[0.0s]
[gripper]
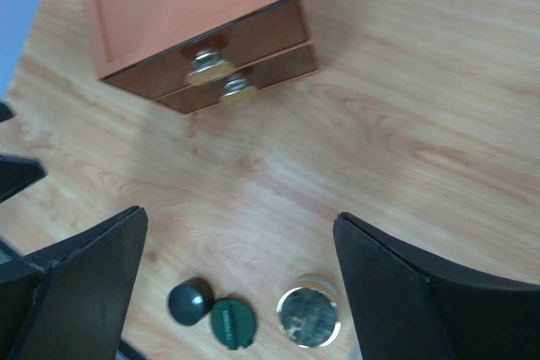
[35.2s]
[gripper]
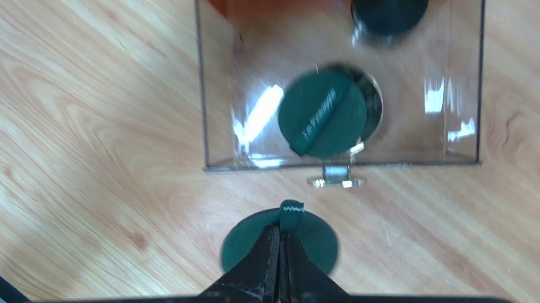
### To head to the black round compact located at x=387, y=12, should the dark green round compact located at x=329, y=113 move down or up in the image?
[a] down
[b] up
b

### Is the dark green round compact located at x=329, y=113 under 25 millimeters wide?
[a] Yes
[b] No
b

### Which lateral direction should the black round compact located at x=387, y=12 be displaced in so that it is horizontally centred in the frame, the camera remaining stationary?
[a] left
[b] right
a

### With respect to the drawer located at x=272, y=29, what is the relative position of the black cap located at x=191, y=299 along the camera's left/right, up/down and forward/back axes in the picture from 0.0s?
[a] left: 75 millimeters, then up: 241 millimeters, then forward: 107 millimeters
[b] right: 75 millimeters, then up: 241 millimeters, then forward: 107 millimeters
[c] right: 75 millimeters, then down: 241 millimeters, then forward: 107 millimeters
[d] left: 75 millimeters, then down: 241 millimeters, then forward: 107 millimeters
d

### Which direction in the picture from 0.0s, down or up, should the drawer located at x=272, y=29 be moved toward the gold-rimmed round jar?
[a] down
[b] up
a

